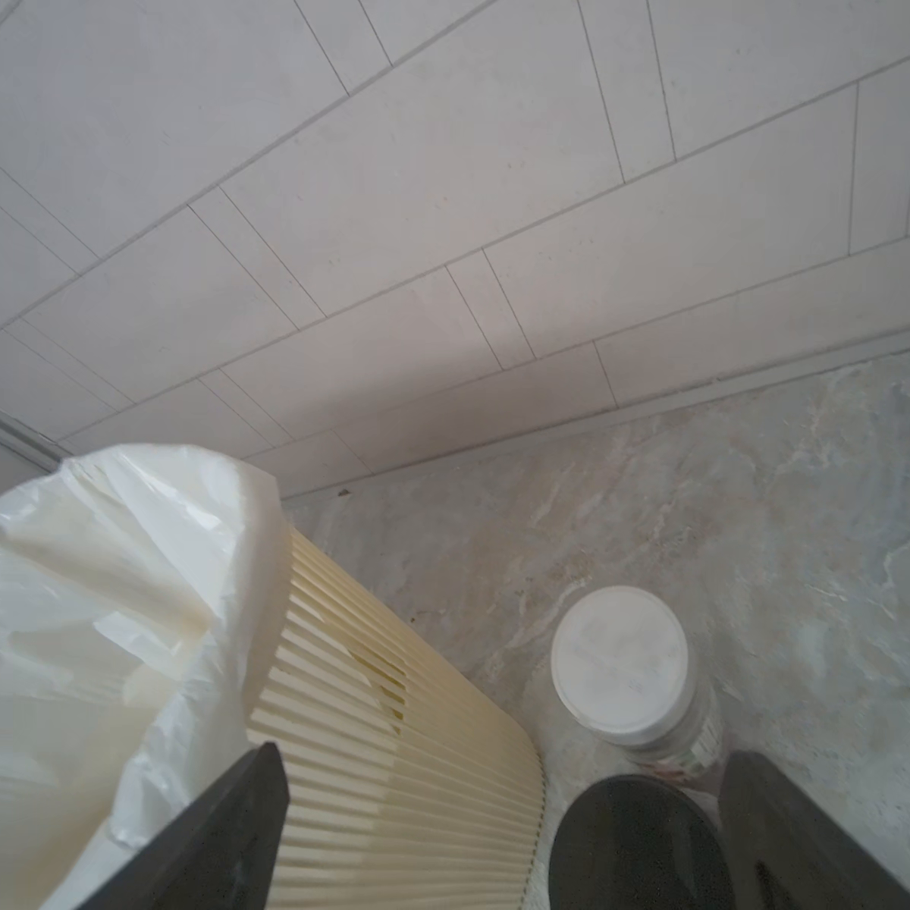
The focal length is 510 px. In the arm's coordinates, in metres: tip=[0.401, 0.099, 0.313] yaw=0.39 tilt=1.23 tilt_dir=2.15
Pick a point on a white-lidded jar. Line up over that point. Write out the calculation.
White-lidded jar: pixel (631, 684)
Spot straight below the gripper: (736, 903)
Error right in the picture ≈ -0.003 m
Error up in the picture ≈ 0.061 m
Picture right, in the arm's axes = (cos(yaw), sin(yaw)) = (cos(0.39), sin(0.39)) = (0.925, 0.380)
Picture up, in the arm's axes = (-sin(yaw), cos(yaw)) = (-0.380, 0.925)
Move = error right * picture right + error up * picture up = -0.003 * (0.925, 0.380) + 0.061 * (-0.380, 0.925) = (-0.026, 0.055) m
New position = tip + move = (0.401, 0.099) + (-0.026, 0.055) = (0.375, 0.154) m
Length of the move = sqrt((-0.026)^2 + 0.055^2) = 0.061 m
Already lined up (within 0.02 m)? 0.061 >= 0.02, so no
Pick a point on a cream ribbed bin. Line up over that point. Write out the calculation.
Cream ribbed bin: pixel (413, 772)
Spot straight below the gripper: (736, 903)
Error right in the picture ≈ -0.103 m
Error up in the picture ≈ 0.035 m
Picture right, in the arm's axes = (cos(yaw), sin(yaw)) = (cos(0.39), sin(0.39)) = (0.925, 0.380)
Picture up, in the arm's axes = (-sin(yaw), cos(yaw)) = (-0.380, 0.925)
Move = error right * picture right + error up * picture up = -0.103 * (0.925, 0.380) + 0.035 * (-0.380, 0.925) = (-0.109, -0.007) m
New position = tip + move = (0.401, 0.099) + (-0.109, -0.007) = (0.292, 0.092) m
Length of the move = sqrt((-0.109)^2 + (-0.007)^2) = 0.109 m
Already lined up (within 0.02 m)? 0.109 >= 0.02, so no
